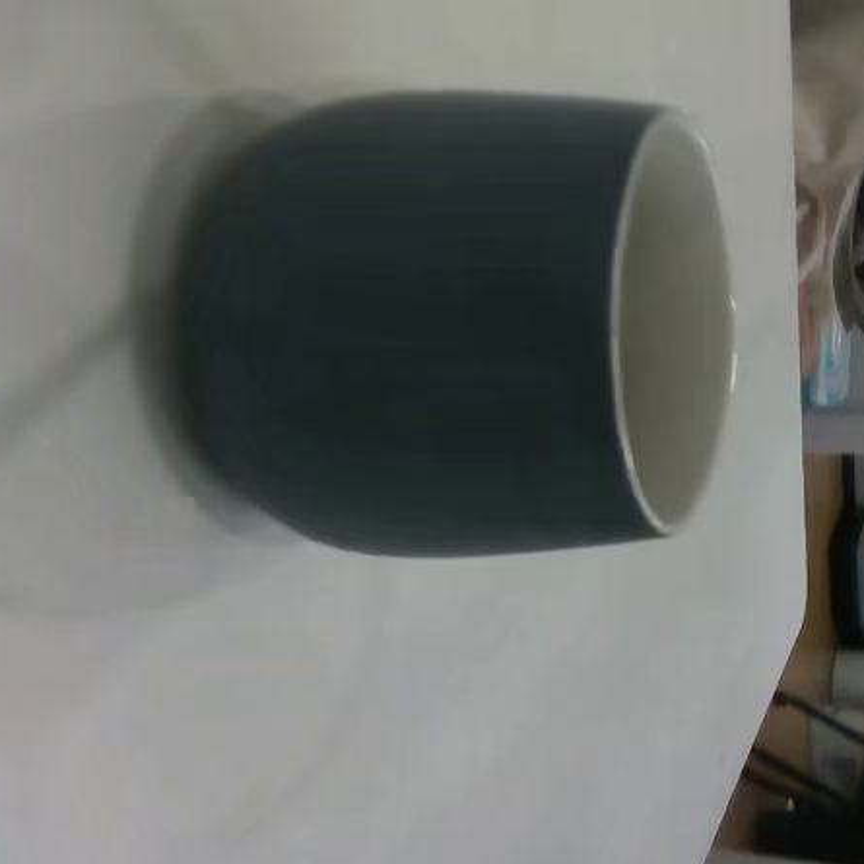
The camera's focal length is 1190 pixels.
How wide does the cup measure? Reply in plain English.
11.3 centimetres, roughly.
